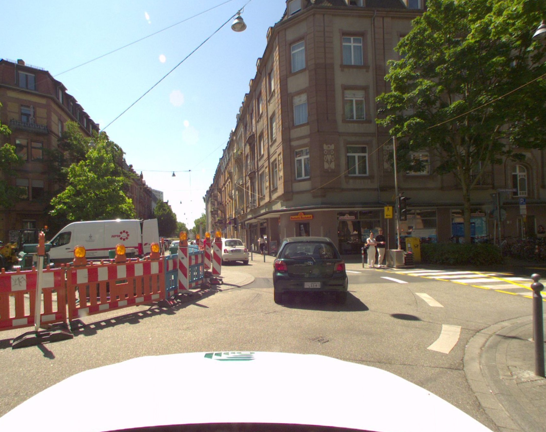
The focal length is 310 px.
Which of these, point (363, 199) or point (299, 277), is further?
point (363, 199)

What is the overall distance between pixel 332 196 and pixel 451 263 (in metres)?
7.25

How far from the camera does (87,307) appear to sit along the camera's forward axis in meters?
5.20

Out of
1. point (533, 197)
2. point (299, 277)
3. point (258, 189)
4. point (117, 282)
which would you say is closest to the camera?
point (299, 277)

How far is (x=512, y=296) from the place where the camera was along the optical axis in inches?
330

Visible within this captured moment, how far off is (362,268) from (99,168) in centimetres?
2087

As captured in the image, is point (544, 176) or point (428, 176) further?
point (544, 176)

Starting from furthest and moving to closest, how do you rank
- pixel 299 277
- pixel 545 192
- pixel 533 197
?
pixel 545 192
pixel 533 197
pixel 299 277

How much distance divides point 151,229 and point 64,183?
16411 mm

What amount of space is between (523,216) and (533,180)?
2736 mm

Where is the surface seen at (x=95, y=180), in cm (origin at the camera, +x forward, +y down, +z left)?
(2208, -268, 1361)

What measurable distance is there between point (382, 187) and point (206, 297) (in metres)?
16.5

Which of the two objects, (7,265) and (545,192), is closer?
(7,265)

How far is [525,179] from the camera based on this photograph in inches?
940

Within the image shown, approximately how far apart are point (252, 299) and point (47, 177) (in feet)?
95.1

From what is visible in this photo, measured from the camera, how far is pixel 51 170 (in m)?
27.0

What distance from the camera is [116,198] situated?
77.0 feet

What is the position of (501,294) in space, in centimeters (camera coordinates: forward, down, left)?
(857, 194, -551)

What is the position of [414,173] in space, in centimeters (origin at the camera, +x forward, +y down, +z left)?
(2204, -266, -889)

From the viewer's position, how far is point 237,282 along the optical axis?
9657 millimetres

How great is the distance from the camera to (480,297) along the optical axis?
27.0ft

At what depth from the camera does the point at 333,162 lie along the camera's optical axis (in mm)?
20476

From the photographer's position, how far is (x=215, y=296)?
768 centimetres
